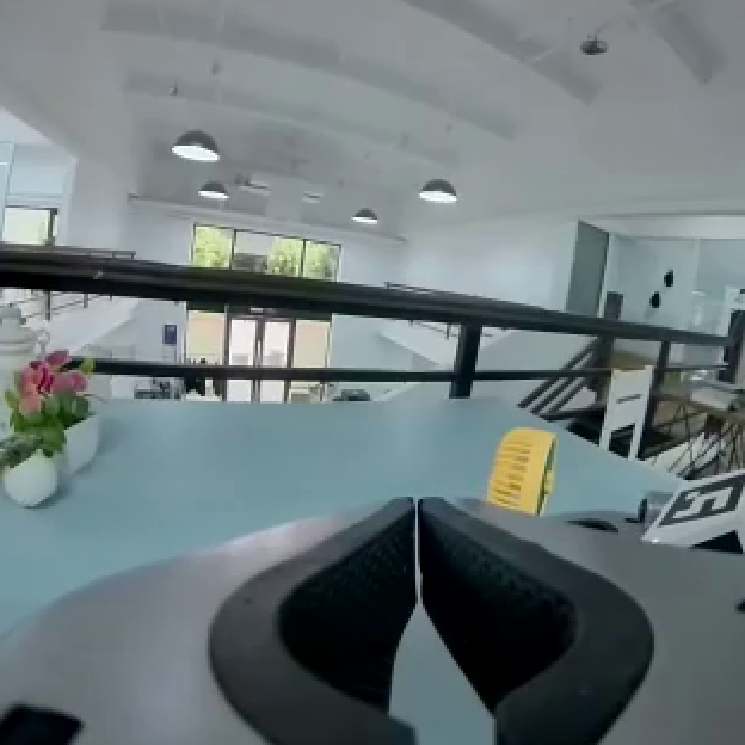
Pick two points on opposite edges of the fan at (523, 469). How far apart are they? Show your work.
Real size ≈ 4.5 cm
Endpoints: (493, 464), (555, 475)
Apparent size = √((555 - 493)² + (475 - 464)²) = 63 px
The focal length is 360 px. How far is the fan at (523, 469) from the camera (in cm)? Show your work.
Depth = focal length · real size / apparent size = 360 · 4.5 / 63 = 25.7 cm
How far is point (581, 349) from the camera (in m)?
3.79
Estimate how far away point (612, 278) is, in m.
5.18
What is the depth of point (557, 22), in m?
2.69
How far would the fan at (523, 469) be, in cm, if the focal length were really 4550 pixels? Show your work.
Depth = focal length · real size / apparent size = 4550 · 4.5 / 63 = 325.0 cm
